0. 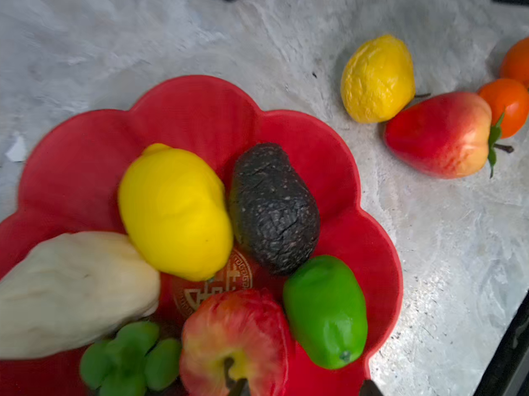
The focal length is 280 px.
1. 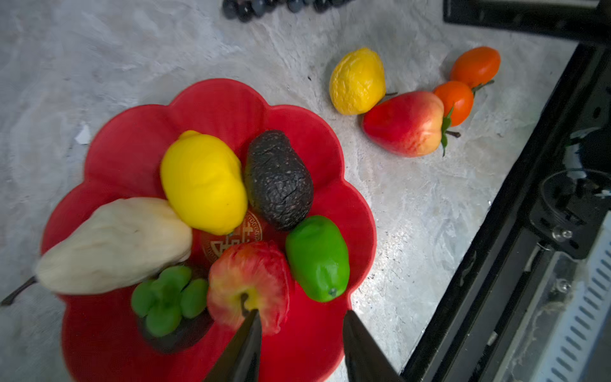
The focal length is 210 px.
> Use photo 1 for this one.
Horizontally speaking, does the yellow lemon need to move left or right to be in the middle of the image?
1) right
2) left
1)
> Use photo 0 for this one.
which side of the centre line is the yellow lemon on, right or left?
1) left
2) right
1)
